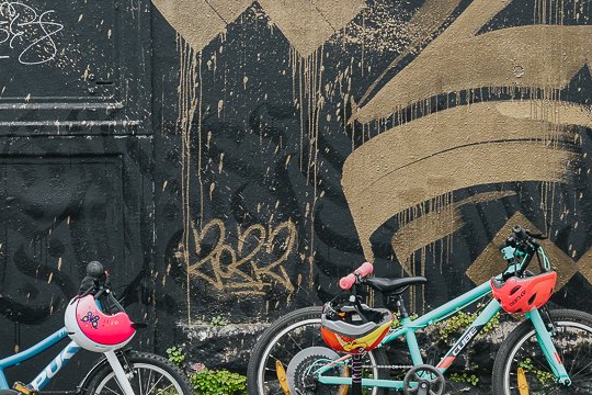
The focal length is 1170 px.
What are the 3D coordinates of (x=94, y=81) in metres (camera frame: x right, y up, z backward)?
(-1.11, 0.64, -6.51)

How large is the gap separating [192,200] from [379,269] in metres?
1.11

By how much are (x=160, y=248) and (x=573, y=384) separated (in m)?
2.40

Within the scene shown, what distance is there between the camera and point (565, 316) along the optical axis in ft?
20.1

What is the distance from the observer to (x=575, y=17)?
6.45 metres

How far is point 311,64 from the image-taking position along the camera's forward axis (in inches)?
256

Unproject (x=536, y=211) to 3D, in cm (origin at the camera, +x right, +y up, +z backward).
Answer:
(135, -8, -651)

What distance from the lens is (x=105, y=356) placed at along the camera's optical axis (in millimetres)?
5895

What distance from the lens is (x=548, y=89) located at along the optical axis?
6475 mm

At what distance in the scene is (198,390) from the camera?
6.49 metres

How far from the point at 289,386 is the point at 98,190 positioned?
1.52 metres

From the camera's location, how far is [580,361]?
6.38 meters

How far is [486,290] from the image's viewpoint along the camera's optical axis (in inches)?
242

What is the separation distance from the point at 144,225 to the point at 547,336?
2.28m

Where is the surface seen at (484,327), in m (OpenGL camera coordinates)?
(1.02, -0.70, -6.28)

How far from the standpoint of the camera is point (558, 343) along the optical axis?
6.37 meters

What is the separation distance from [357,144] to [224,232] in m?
0.89

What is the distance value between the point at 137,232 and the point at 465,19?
2171 millimetres
